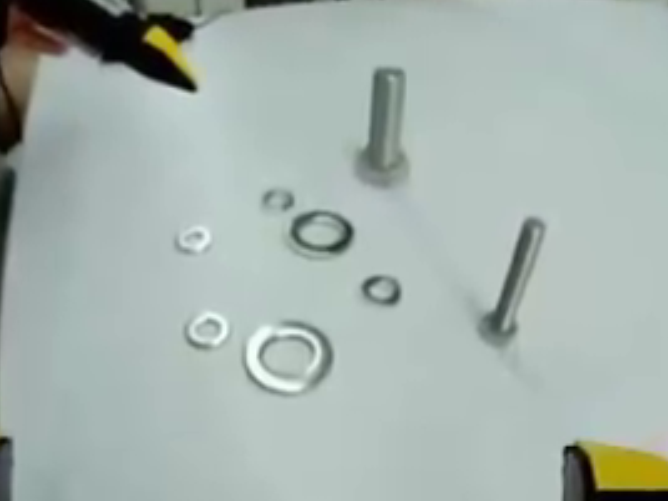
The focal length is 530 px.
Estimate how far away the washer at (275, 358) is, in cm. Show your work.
Actual size ≈ 3.6 cm
Edge pixels: (245, 358), (332, 358)
Apparent size = 332 − 245 = 87 px
Depth = focal length × actual size ÷ apparent size = 530 × 3.6 ÷ 87 = 21.9 cm
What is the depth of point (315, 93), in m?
0.41
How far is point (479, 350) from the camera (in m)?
0.21
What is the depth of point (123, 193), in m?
0.31
